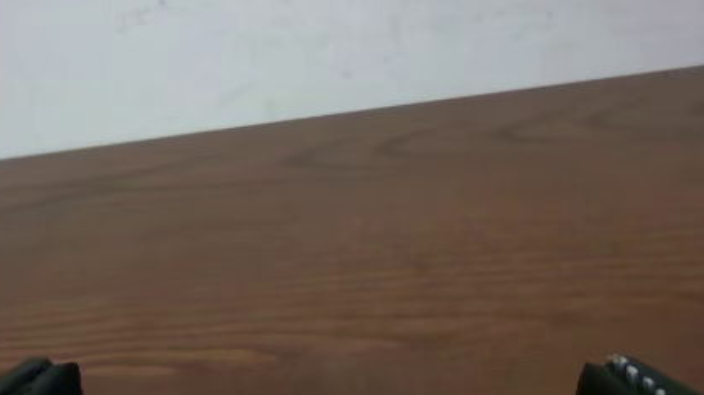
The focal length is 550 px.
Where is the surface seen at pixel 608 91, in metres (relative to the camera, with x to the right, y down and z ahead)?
(0.272, -0.112, 0.588)

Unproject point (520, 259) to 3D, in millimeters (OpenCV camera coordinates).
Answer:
(115, 42, 378)

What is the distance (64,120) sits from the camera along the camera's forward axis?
1.986 ft

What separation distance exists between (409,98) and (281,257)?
0.289 m

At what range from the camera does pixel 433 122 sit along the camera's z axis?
0.572m

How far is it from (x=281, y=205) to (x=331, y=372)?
0.618ft

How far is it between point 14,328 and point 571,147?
470 millimetres

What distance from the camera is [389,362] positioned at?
1.031 ft

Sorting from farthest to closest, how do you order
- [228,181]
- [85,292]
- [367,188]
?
[228,181] > [367,188] > [85,292]

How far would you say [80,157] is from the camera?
1.960 feet

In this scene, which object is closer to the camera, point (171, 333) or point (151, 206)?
point (171, 333)

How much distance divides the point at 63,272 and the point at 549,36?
20.78 inches

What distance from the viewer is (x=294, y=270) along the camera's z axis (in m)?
0.393

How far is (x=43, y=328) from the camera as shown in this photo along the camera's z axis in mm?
368

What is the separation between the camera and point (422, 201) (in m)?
0.450

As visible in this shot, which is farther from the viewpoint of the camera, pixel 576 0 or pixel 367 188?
pixel 576 0

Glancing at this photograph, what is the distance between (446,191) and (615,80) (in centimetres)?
29.0

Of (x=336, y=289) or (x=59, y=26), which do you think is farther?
(x=59, y=26)

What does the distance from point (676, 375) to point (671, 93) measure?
0.383 meters

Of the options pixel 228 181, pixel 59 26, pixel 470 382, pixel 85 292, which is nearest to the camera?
pixel 470 382

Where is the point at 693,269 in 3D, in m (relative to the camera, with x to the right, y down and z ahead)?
(0.215, 0.045, 0.352)

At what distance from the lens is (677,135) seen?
496 millimetres

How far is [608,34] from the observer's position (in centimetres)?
60.2
